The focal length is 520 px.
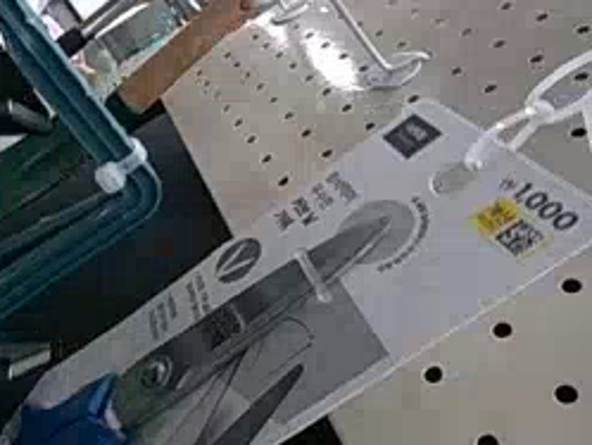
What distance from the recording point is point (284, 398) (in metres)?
0.11

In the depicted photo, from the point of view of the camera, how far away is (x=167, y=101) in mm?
434

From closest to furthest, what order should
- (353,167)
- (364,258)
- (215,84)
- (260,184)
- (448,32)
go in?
1. (364,258)
2. (353,167)
3. (260,184)
4. (448,32)
5. (215,84)

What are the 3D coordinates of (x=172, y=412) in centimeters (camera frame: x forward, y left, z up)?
(11.7, 2.9, -4.4)

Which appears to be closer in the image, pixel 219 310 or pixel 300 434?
pixel 219 310

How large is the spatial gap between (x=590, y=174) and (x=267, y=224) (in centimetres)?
14.7

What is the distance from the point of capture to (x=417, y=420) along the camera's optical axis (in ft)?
0.58

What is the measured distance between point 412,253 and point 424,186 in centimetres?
2.0

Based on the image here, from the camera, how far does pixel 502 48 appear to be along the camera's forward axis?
0.968ft

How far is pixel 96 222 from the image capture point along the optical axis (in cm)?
16.4

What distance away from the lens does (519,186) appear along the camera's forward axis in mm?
116

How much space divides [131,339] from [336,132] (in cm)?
19.8

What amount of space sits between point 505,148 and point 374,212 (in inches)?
1.33

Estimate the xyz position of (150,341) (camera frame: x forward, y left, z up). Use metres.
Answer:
(0.136, 0.039, -0.032)

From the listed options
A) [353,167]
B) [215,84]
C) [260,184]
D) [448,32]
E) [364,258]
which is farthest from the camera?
[215,84]

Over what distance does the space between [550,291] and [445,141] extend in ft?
0.29

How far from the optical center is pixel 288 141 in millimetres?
318

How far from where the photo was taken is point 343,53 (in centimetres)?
36.4

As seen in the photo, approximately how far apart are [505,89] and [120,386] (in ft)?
0.77

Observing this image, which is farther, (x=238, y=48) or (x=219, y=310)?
(x=238, y=48)

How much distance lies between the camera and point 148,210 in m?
0.17

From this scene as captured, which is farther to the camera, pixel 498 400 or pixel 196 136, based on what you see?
pixel 196 136

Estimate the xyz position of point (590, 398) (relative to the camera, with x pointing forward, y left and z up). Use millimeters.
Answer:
(160, -90, -54)
